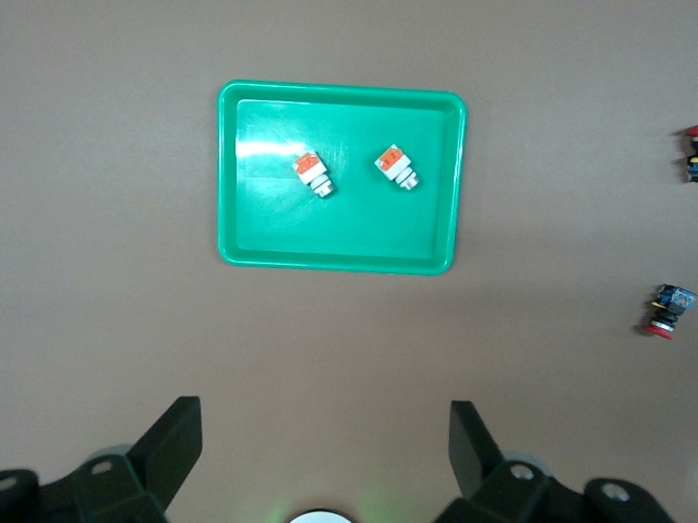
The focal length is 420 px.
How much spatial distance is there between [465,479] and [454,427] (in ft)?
0.062

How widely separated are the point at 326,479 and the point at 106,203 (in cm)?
55.5

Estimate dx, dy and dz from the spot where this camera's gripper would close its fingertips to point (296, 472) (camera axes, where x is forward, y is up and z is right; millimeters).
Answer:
(534, -280, -83)

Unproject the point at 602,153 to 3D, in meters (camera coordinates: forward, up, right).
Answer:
(0.607, 0.164, 0.362)

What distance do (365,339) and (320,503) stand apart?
0.997 ft

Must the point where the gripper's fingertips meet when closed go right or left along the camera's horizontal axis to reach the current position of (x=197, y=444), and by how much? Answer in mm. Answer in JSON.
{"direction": "left", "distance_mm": 44}

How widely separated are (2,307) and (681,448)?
1.108 metres

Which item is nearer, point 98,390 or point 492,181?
point 492,181

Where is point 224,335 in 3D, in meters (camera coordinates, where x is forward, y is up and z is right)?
(0.650, -0.106, -0.198)

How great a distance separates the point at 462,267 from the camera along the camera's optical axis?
2.088ft

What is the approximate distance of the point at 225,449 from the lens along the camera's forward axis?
688mm

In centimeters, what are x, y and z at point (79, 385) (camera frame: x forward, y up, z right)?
(66.2, -18.8, -43.2)

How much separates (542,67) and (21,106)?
72.6 centimetres

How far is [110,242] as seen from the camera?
62.1 cm

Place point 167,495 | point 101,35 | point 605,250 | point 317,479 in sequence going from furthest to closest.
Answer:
point 317,479, point 605,250, point 101,35, point 167,495

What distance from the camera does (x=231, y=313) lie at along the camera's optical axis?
64.4 centimetres

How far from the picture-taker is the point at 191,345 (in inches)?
25.71

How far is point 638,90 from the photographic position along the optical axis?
1.939ft

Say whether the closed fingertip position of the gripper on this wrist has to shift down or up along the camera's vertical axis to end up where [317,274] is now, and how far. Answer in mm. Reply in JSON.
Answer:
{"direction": "up", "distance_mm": 51}

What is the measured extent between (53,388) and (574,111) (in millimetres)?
891

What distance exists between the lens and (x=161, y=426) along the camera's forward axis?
126mm

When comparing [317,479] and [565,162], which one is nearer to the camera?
[565,162]

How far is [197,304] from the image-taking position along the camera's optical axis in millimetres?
641

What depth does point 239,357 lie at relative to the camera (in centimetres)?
65.8

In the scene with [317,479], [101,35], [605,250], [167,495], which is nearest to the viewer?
[167,495]

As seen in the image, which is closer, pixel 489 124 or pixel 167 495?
pixel 167 495

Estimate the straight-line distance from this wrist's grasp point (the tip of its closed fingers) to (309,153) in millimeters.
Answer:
470
